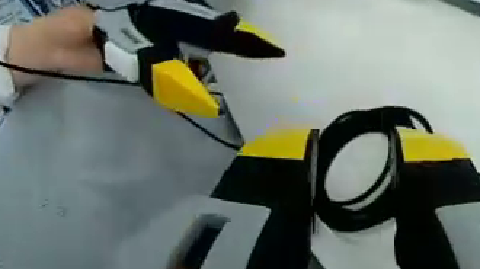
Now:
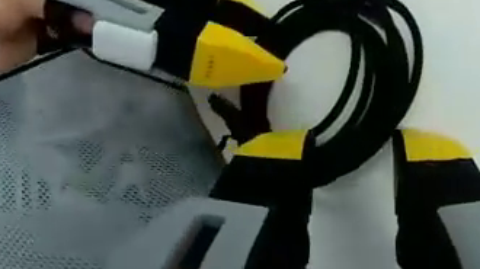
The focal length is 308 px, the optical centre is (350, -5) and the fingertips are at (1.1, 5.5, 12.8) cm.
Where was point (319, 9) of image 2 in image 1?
[361, 117]
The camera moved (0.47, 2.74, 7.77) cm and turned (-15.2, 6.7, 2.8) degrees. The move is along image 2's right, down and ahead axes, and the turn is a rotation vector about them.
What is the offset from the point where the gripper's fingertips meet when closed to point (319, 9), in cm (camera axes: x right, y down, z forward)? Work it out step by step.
Match in image 1: (361, 117)
Lens distortion: too large to triangulate
Depth by eye ≈ 17.9 cm
Right of the camera = (x − centre x) × depth / focal length = (319 − 350) × 17.9 / 308 = -1.8 cm
Down from the camera = (y − centre y) × depth / focal length = (9 − (-5)) × 17.9 / 308 = 0.8 cm
From the fingertips = (right, down, depth) − fingertips = (-1.8, 0.8, 17.9) − (1.1, 5.5, 12.8) = (-2.9, -4.7, 5.1) cm
Would the fingertips close on that exact spot? no
